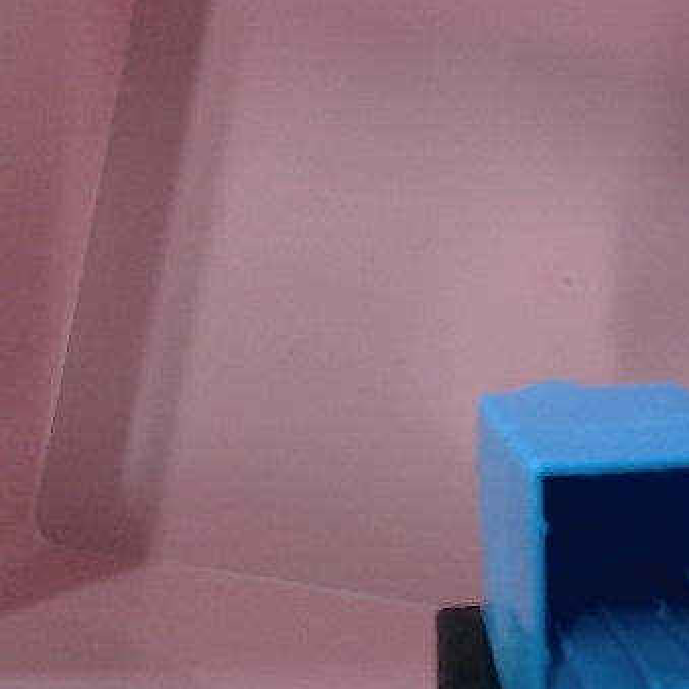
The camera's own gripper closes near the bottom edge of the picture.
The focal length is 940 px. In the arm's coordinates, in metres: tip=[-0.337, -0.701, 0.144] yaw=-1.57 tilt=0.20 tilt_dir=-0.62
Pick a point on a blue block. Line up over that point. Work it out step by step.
Blue block: at (635, 507)
Spot straight below the gripper: (517, 660)
Offset right in the picture ≈ 0.021 m
Offset up in the picture ≈ 0.026 m
Picture right, in the arm's axes = (cos(yaw), sin(yaw)) = (cos(-1.57), sin(-1.57)) = (0.001, -1.000)
Picture up, in the arm's axes = (-sin(yaw), cos(yaw)) = (1.000, 0.001)
Move = offset right × picture right + offset up × picture up = 0.021 × (0.001, -1.000) + 0.026 × (1.000, 0.001) = (0.026, -0.021) m
Target = tip + move = (-0.337, -0.701) + (0.026, -0.021) = (-0.311, -0.722) m
Distance to move = √(0.026² + (-0.021)²) = 0.033 m
Lined up already (within 0.02 m)? 0.033 ≥ 0.02, so no
